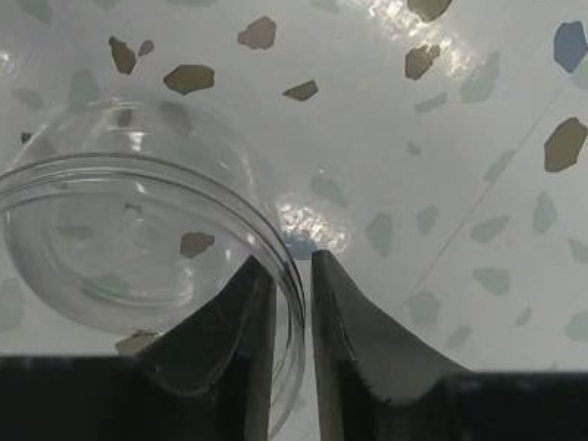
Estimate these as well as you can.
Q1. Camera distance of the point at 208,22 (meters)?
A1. 0.155

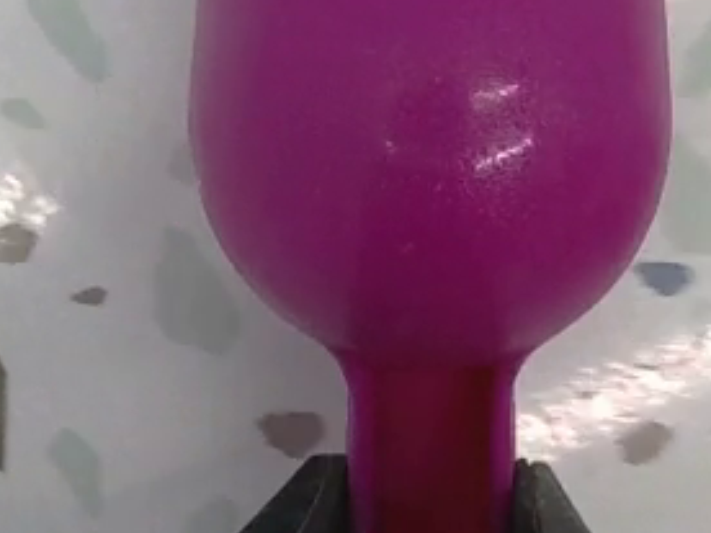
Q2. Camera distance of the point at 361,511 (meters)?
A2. 0.123

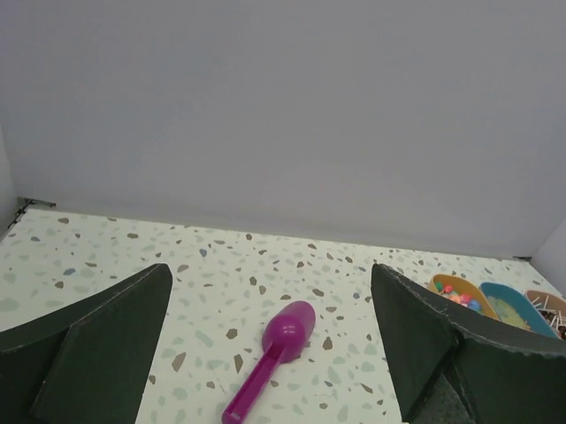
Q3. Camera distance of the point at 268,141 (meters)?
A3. 0.615

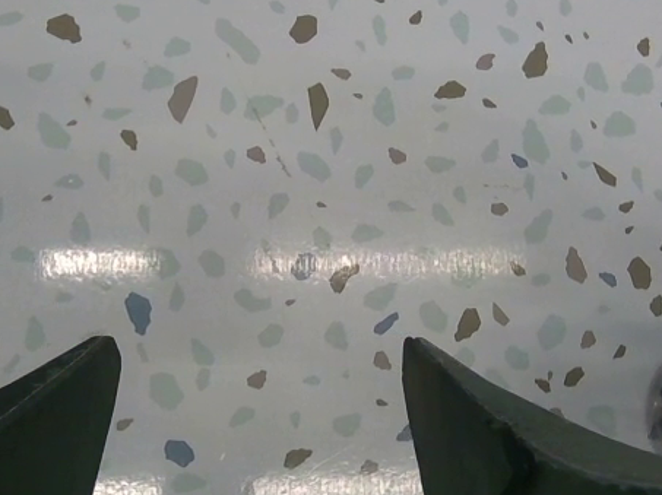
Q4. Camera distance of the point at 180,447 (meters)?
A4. 0.279

